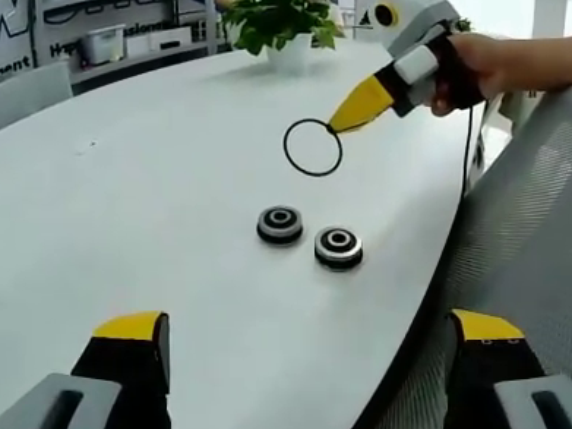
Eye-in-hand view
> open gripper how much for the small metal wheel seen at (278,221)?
4.0 cm
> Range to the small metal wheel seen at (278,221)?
27.9 cm
